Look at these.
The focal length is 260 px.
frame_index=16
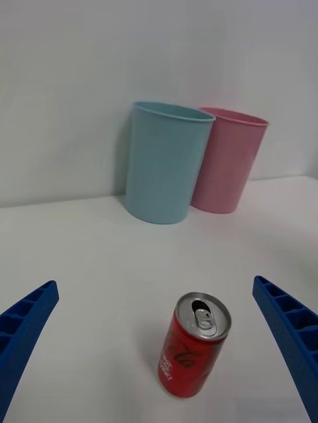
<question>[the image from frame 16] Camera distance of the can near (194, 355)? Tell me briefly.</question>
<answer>It's about 22.8 cm away.</answer>
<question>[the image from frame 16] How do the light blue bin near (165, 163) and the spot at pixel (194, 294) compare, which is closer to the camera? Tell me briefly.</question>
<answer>The nearer one is the spot at pixel (194, 294).</answer>
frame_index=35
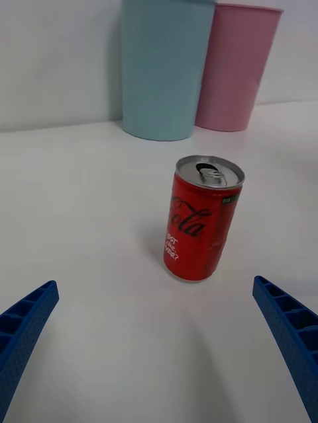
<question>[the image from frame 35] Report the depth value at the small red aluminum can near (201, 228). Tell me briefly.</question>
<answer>It's about 19.8 cm away.</answer>
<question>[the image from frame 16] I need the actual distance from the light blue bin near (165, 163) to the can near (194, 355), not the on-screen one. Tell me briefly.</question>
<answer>34.4 cm</answer>
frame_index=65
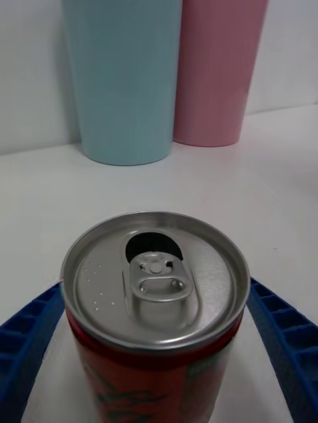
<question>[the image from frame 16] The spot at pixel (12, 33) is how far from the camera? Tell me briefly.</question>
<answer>Approximately 40.4 cm.</answer>
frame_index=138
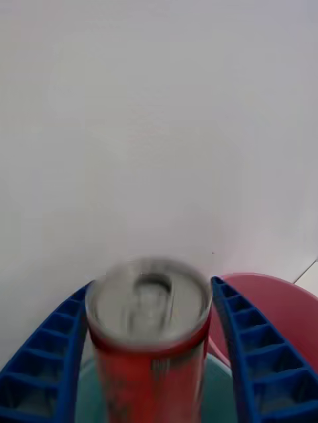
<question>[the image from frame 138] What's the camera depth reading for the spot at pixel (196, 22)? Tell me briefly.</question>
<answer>I'd say 18.0 cm.</answer>
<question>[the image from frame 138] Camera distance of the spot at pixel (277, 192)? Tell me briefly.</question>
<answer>Looks like 38.5 cm.</answer>
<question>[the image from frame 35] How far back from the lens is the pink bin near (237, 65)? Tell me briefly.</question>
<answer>Maybe 50.1 cm.</answer>
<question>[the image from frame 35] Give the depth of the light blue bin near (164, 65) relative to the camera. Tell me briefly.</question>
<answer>Somewhere near 42.8 cm.</answer>
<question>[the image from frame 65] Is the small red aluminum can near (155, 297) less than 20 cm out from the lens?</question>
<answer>yep</answer>
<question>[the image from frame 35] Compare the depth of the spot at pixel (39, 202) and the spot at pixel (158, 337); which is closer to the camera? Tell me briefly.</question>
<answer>The spot at pixel (158, 337), by the look of it.</answer>
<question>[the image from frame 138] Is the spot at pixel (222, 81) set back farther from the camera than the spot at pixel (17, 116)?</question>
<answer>yep</answer>
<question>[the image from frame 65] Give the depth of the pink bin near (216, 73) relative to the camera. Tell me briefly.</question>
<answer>The depth is 40.3 cm.</answer>
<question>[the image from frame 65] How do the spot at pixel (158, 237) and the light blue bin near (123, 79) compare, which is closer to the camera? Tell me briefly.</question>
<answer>The spot at pixel (158, 237) is the nearer one.</answer>
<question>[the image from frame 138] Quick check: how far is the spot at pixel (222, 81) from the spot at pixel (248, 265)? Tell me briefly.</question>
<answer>My estimate is 29.1 cm.</answer>
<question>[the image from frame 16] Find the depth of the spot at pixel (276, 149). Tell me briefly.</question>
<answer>The depth is 87.4 cm.</answer>
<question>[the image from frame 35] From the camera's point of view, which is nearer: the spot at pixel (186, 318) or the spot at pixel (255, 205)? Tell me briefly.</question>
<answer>It looks like the spot at pixel (186, 318) is nearer.</answer>
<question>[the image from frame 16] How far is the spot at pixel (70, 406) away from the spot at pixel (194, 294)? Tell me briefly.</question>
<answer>approx 15.8 cm</answer>
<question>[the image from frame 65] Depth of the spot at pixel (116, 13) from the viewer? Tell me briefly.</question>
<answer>It's 28.7 cm away.</answer>
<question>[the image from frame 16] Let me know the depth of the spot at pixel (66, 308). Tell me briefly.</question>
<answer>The spot at pixel (66, 308) sits about 33.9 cm away.</answer>
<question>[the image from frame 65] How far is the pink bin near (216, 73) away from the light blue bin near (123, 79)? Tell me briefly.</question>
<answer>I'd say 16.1 cm.</answer>
